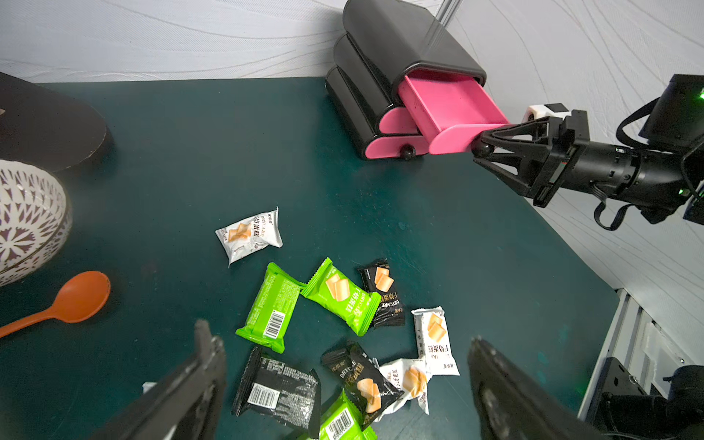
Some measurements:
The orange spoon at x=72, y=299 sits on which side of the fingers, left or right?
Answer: Left
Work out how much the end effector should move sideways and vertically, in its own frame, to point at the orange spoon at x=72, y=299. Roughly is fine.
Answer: Left by 24 centimetres, down by 8 centimetres
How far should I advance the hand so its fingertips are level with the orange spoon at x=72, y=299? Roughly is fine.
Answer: 10 centimetres
